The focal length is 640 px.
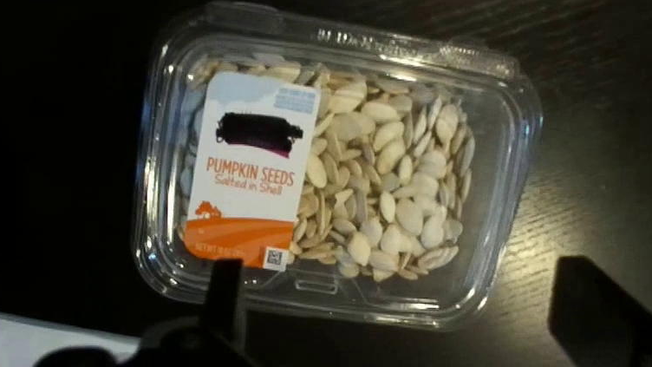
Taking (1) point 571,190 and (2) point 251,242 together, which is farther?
(1) point 571,190

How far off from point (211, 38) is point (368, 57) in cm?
7.7

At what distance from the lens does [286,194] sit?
301 millimetres

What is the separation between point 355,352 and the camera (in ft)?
1.337

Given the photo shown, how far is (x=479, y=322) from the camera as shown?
0.415 metres

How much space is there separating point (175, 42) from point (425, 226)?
0.155 meters

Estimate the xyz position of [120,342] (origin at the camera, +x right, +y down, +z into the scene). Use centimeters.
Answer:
(-12.5, 9.7, 37.6)

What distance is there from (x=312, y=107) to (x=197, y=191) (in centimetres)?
6.7

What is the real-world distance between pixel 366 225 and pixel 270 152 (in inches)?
2.65

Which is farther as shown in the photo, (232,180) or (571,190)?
(571,190)

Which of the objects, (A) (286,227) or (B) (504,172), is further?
(B) (504,172)

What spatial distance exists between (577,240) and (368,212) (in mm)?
158

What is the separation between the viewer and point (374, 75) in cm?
32.1

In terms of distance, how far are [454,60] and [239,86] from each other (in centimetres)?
11.3

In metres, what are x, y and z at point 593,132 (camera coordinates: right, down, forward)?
(0.156, -0.030, 0.388)

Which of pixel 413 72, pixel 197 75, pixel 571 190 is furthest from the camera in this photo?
pixel 571 190

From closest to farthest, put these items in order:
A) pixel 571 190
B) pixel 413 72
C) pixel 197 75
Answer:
pixel 197 75
pixel 413 72
pixel 571 190

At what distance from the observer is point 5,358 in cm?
36.7

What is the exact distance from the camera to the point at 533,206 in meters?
0.396

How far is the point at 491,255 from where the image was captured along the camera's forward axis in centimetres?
34.7

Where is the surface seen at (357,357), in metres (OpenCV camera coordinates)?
(0.020, 0.113, 0.409)

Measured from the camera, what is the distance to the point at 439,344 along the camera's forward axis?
0.415m

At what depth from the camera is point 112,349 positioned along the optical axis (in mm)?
376
